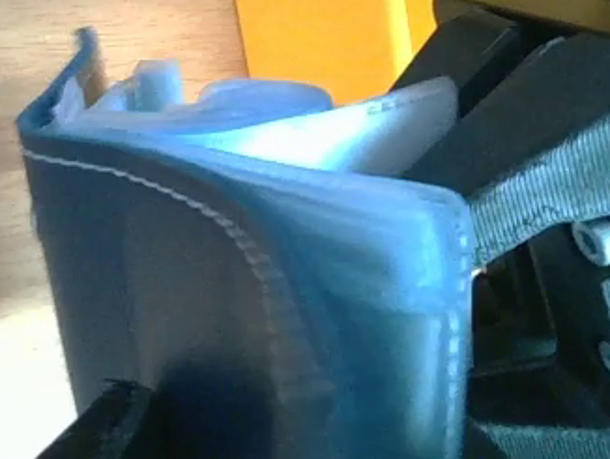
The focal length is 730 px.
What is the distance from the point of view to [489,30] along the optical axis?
0.382 ft

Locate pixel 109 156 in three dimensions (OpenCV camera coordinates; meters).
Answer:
(-0.023, -0.009, 0.084)

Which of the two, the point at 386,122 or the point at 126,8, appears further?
the point at 126,8

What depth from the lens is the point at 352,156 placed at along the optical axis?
10.0 centimetres

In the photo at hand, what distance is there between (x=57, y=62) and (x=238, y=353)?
0.586ft

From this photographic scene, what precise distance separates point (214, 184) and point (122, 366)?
3.8 cm

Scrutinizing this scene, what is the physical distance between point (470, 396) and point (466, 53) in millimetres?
54

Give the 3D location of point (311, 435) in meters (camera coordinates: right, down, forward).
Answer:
(0.001, 0.019, 0.071)

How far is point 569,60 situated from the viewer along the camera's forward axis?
3.81 inches

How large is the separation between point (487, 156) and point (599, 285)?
2.4 cm

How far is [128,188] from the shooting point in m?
0.083

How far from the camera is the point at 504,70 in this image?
4.44 inches

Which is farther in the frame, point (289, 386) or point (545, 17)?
point (545, 17)

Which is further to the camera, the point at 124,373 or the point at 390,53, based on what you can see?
the point at 390,53

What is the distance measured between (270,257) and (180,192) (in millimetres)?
14

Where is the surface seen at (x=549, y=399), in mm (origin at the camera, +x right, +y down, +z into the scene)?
(38, 26, 117)

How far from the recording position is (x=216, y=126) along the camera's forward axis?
9.1cm

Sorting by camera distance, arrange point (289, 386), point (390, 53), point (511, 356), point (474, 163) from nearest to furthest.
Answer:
point (289, 386), point (474, 163), point (511, 356), point (390, 53)

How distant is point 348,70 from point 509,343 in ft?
0.459

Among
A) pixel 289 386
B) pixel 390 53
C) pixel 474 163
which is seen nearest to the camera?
pixel 289 386

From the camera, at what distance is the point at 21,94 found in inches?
8.51

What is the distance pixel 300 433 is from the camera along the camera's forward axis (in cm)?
7.1

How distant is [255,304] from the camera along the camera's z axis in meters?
0.069
